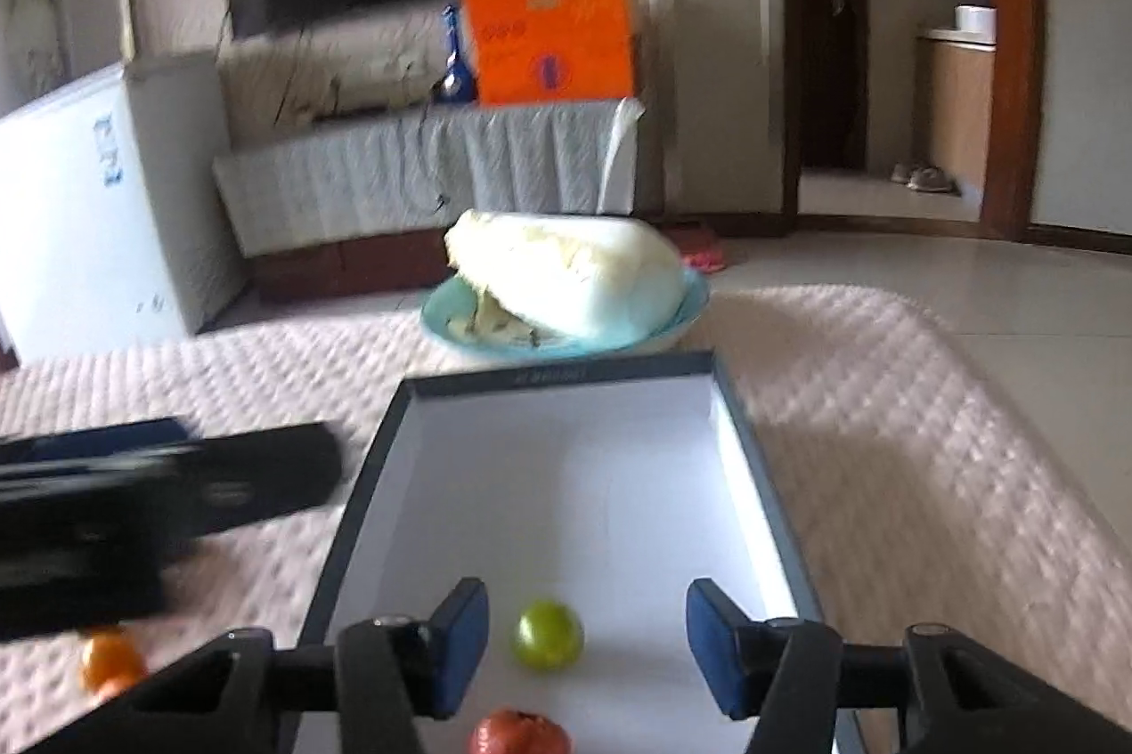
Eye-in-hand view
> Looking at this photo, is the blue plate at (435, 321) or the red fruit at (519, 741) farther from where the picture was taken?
The blue plate
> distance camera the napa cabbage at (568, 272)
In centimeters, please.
40.8 cm
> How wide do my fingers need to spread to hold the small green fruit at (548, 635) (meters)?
0.025 m
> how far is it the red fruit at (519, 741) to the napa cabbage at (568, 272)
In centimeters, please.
30.5 cm
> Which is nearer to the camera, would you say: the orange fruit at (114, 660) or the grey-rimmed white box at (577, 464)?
The orange fruit
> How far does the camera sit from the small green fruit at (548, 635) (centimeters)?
22.7 cm
